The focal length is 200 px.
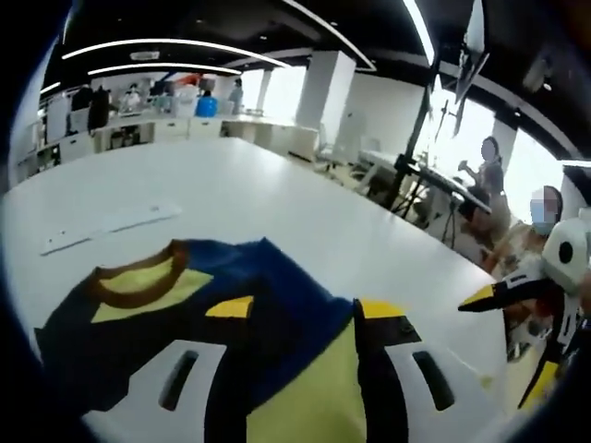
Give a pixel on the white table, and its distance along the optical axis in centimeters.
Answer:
(277, 203), 37.5 centimeters

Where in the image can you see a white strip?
(106, 224)

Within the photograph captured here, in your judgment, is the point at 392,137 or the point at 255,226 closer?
the point at 255,226

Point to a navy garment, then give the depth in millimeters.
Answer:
[222,328], 77 millimeters

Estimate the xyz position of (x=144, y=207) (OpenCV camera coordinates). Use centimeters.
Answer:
(-27.4, -1.9, 25.4)

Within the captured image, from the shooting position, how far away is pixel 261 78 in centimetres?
450.8

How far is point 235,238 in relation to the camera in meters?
0.258

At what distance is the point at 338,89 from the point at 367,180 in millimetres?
2607

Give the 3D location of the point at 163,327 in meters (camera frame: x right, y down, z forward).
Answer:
(-0.123, 0.095, 0.119)

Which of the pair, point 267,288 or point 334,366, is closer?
point 334,366

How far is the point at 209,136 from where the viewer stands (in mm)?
1870

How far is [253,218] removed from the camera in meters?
0.314

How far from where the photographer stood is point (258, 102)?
4770 mm

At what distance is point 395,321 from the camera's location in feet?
0.256

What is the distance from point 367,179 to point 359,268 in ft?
6.036

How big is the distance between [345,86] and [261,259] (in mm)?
4362

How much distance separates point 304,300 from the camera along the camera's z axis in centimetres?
18.7

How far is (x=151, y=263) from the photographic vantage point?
6.68 inches

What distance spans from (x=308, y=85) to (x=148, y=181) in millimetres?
4095

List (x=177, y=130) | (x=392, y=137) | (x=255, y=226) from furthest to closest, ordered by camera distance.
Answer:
1. (x=392, y=137)
2. (x=177, y=130)
3. (x=255, y=226)

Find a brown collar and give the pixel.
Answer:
[138,286]
